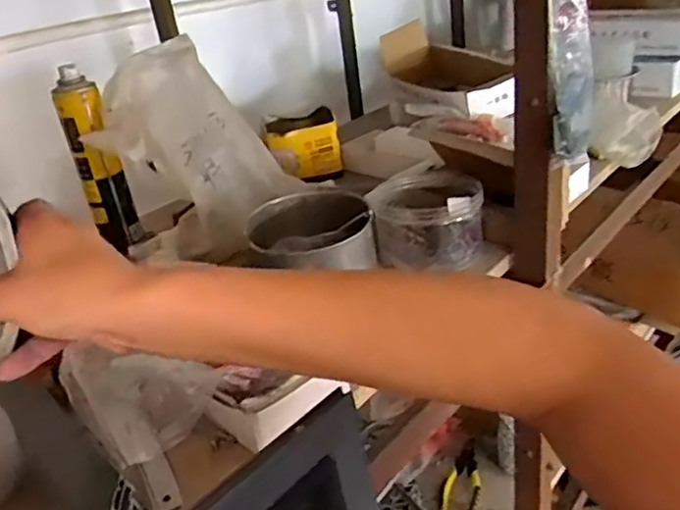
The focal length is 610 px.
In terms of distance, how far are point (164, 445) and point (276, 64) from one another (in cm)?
95.2

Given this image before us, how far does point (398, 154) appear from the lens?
874 millimetres

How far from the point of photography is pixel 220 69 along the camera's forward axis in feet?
4.157

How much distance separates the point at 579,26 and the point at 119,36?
0.767m

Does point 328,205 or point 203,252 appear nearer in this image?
point 328,205

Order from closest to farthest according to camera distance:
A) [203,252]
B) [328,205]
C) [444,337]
1. [444,337]
2. [328,205]
3. [203,252]

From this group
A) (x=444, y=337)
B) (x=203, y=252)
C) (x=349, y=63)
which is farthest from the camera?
(x=349, y=63)

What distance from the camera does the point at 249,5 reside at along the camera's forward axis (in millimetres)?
1204

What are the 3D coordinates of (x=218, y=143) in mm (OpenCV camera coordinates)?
(-146, -133, 731)

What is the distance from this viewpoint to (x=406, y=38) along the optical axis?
3.670 feet

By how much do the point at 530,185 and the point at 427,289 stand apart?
347mm

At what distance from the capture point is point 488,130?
85.9cm

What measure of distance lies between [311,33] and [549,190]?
0.862m

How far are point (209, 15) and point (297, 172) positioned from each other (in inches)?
20.27

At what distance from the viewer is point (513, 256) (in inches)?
26.71

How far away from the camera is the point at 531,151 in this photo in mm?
582

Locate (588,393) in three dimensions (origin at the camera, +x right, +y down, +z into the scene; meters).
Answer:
(0.117, 0.065, 0.287)

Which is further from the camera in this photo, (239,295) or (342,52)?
(342,52)

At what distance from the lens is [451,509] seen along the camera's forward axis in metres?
0.913

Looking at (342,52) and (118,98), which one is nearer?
(118,98)

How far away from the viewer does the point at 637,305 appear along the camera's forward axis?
1166 mm

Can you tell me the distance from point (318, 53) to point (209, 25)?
23.6 centimetres

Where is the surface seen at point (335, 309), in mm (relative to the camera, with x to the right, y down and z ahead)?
(-2, 27, 306)
